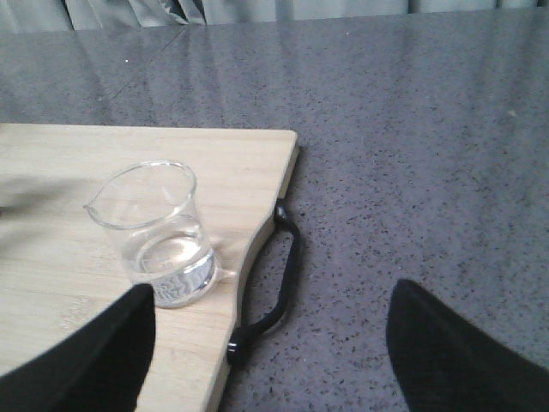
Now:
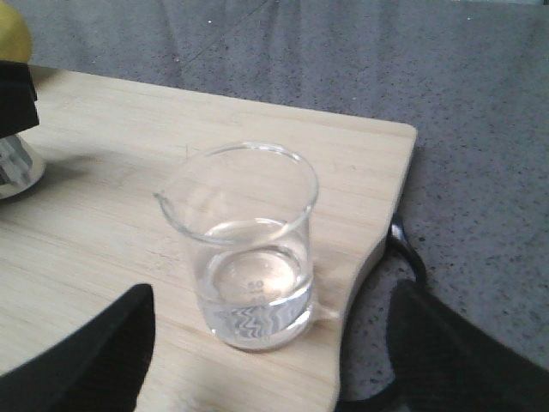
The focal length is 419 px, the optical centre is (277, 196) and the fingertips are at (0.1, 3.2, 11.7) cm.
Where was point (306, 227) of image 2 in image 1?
[194, 210]
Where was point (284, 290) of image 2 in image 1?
[190, 260]
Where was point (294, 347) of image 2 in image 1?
[205, 299]
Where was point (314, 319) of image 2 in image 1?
[218, 279]
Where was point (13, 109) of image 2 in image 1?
out of view
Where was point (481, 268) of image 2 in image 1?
[343, 227]
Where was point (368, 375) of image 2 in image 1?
[263, 311]
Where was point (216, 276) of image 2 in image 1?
[141, 260]
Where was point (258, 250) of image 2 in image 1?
[171, 237]
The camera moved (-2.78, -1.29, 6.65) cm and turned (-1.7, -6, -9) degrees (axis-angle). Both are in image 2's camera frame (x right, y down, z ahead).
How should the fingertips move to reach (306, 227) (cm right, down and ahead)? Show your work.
In image 1: (194, 210)
Lens distortion: small
Without the rotation = (194, 210) rotated by (1.7, 6, 9) degrees = (238, 188)
Parallax in x = 238 - 306 = -68 px
Pixels from centre = 238 - 277 = -39 px
Depth = (focal length · move right - pixels from centre · move ahead) / parallax = (419 · (-2.78) - (-39) · 6.65) / (-68) = (-1164.82 - (-259.35)) / (-68) = -905.47 / (-68) = 13.3 cm
Right of the camera = (x - centre x) · depth / focal length = (306 - 277) · 13.3 / 419 = 0.9 cm
Down from the camera = (y - centre y) · depth / focal length = (227 - 196) · 13.3 / 419 = 1.0 cm
From the fingertips = (right, down, depth) - fingertips = (0.9, 1.0, 13.3) - (0.1, 3.2, 11.7) = (0.8, -2.2, 1.6) cm
Between the fingers? no
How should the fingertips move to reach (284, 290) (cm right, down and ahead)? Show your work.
In image 1: (190, 260)
Lens distortion: small
Without the rotation = (190, 260) rotated by (1.7, 6, 9) degrees = (227, 236)
Parallax in x = 227 - 284 = -57 px
Pixels from centre = 227 - 277 = -50 px
Depth = (focal length · move right - pixels from centre · move ahead) / parallax = (419 · (-2.78) - (-50) · 6.65) / (-57) = (-1164.82 - (-332.5)) / (-57) = -832.32 / (-57) = 14.6 cm
Right of the camera = (x - centre x) · depth / focal length = (284 - 277) · 14.6 / 419 = 0.2 cm
Down from the camera = (y - centre y) · depth / focal length = (290 - 196) · 14.6 / 419 = 3.3 cm
From the fingertips = (right, down, depth) - fingertips = (0.2, 3.3, 14.6) - (0.1, 3.2, 11.7) = (0.1, 0.1, 2.9) cm
Between the fingers? no
